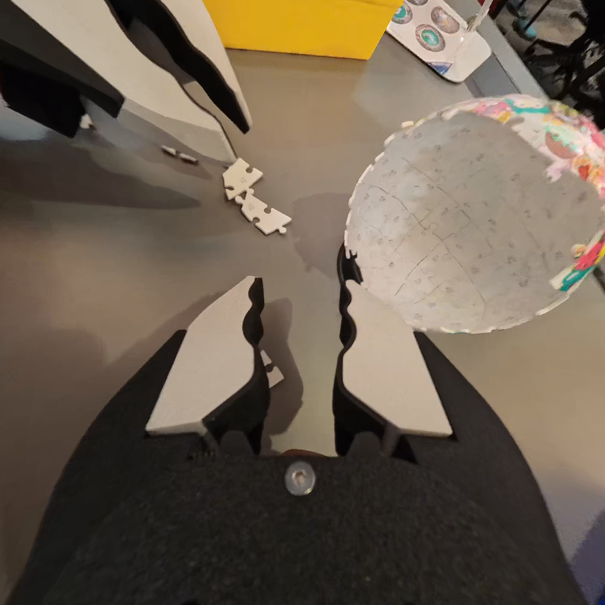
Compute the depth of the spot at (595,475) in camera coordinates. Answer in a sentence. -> The camera depth at the spot at (595,475) is 0.216m.
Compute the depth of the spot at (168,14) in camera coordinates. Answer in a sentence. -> The camera depth at the spot at (168,14) is 0.108m.
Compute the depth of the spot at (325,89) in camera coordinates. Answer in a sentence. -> The camera depth at the spot at (325,89) is 0.269m.
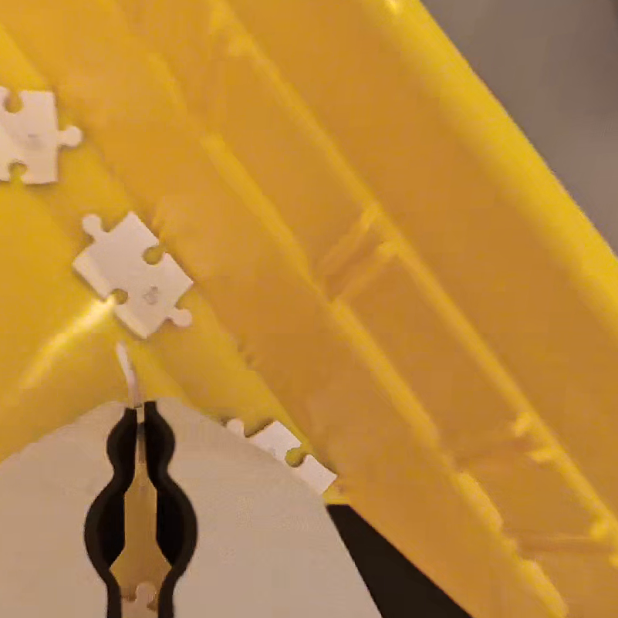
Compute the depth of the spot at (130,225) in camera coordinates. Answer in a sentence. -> The camera depth at the spot at (130,225) is 0.186m.
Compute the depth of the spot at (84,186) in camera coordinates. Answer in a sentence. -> The camera depth at the spot at (84,186) is 0.188m.
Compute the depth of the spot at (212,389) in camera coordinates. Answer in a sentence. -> The camera depth at the spot at (212,389) is 0.181m.
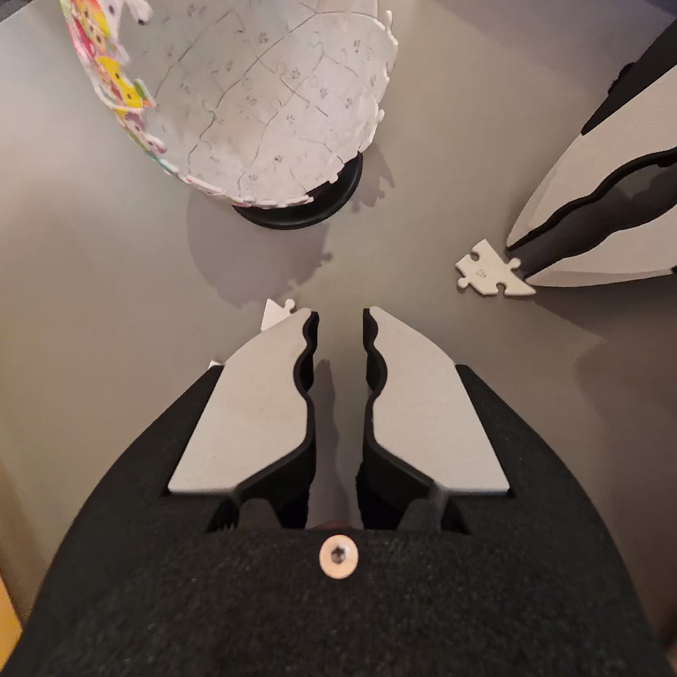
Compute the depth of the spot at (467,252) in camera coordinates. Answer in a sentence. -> The camera depth at the spot at (467,252) is 0.181m.
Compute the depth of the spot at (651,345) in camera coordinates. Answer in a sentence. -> The camera depth at the spot at (651,345) is 0.161m.
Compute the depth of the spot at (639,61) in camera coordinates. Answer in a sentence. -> The camera depth at the spot at (639,61) is 0.119m.
